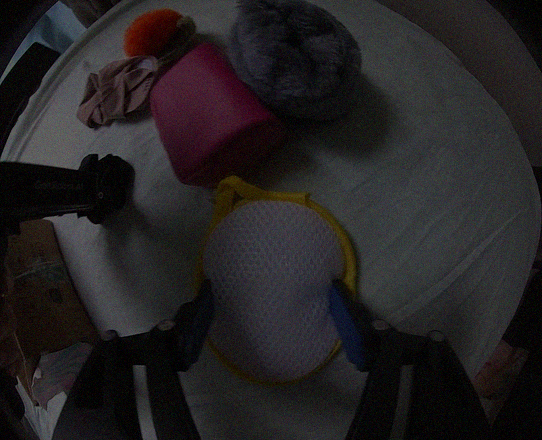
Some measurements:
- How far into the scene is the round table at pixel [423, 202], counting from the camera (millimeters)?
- roughly 106 millimeters
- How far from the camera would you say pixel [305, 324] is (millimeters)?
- roughly 101 millimeters
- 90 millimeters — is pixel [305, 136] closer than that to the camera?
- no
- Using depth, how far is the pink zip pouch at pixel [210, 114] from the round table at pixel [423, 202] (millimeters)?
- roughly 137 millimeters
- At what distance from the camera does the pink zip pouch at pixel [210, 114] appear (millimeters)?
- roughly 96 millimeters
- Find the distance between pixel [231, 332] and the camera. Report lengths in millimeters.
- roughly 107 millimeters
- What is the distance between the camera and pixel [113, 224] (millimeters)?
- roughly 136 millimeters
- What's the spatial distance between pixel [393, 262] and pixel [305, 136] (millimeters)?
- roughly 93 millimeters
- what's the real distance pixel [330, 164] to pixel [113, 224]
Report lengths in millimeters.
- roughly 170 millimeters
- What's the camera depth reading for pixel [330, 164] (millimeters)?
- roughly 114 millimeters
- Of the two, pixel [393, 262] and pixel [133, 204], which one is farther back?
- pixel [133, 204]
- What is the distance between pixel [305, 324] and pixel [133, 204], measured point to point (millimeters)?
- roughly 145 millimeters
